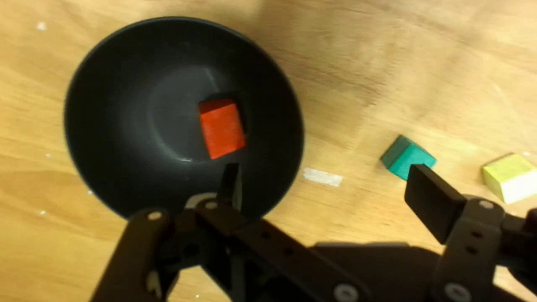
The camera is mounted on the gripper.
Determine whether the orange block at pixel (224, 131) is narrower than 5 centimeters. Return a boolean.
true
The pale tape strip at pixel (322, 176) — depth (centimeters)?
31.4 centimeters
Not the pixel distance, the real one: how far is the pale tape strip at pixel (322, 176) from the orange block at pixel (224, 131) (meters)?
0.114 meters
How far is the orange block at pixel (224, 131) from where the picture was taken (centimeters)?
26.4 centimeters
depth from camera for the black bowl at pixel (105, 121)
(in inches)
10.1 inches
